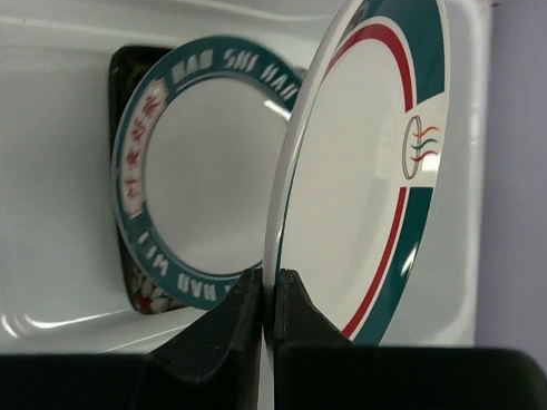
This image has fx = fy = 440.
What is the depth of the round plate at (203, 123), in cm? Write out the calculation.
Physical span ≈ 17.6 cm
Edges: (167, 293), (224, 37)
Apparent span = √((224 − 167)² + (293 − 37)²) = 262 px
Distance = focal length × physical span ÷ apparent span = 440 × 17.6 ÷ 262 = 29.6 cm
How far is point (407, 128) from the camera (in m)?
0.24
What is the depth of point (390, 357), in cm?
3.5
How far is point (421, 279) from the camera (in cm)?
44.2
